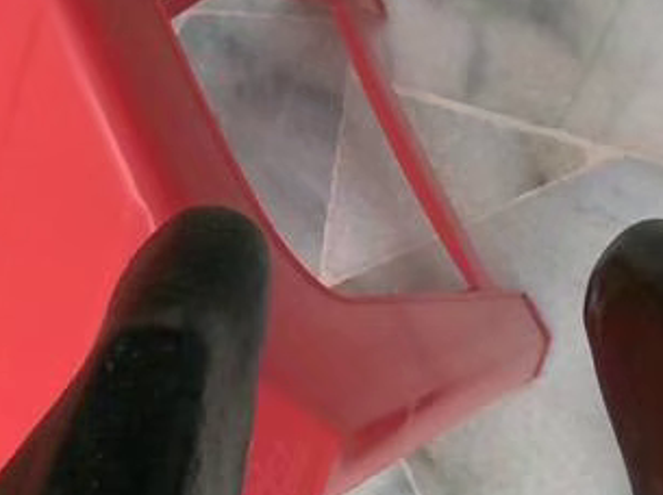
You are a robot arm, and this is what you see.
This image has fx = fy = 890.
Prompt: The spot at pixel (298, 107) — depth in mm?
Response: 676 mm.

Prompt: The spot at pixel (351, 211) — depth in mm?
Response: 664 mm.

Prompt: The spot at pixel (107, 96) — depth in mm?
Response: 227 mm.

Prompt: The spot at pixel (420, 461) — depth in mm?
Response: 648 mm.

Prompt: The spot at pixel (381, 87) — depth in mm?
Response: 553 mm.

Prompt: The spot at pixel (509, 94) — depth in mm?
Response: 631 mm.

Prompt: Distance, the spot at pixel (264, 124) to the spot at pixel (509, 94) in mm?
Response: 189 mm.

